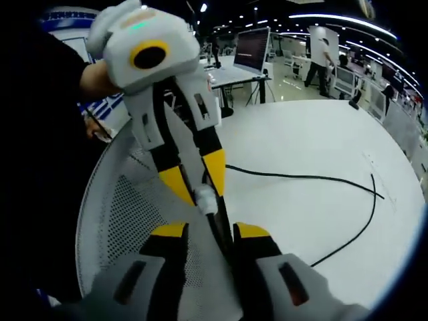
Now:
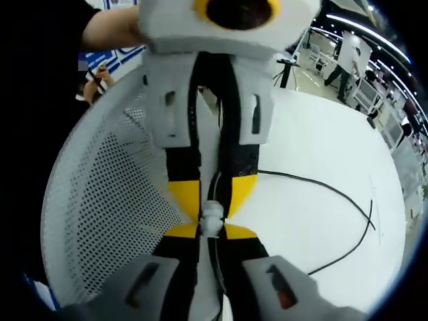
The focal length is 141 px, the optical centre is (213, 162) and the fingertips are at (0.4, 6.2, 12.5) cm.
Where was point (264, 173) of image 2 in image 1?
[256, 174]
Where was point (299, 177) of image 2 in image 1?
[292, 176]
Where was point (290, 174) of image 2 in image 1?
[283, 175]
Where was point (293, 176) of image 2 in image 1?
[286, 176]
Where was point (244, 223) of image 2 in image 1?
[256, 223]
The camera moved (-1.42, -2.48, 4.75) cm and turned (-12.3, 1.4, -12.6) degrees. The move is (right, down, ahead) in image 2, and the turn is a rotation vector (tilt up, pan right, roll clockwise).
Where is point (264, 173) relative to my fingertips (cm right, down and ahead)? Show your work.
In image 1: (256, 174)
Lens distortion: too large to triangulate
Depth: about 29.5 cm
Right of the camera: about 11.1 cm
Down from the camera: about 2.5 cm
Offset = (right, down, depth) - fingertips = (11.1, 2.5, 29.5) - (0.4, 6.2, 12.5) = (10.7, -3.7, 17.0) cm
If I closed now, would that point be between the fingertips? no
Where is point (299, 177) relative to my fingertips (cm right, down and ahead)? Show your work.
In image 1: (292, 176)
Lens distortion: too large to triangulate
Depth: about 28.6 cm
Right of the camera: about 20.0 cm
Down from the camera: about 3.6 cm
Offset = (right, down, depth) - fingertips = (20.0, 3.6, 28.6) - (0.4, 6.2, 12.5) = (19.6, -2.6, 16.1) cm
If I closed now, would that point be between the fingertips? no
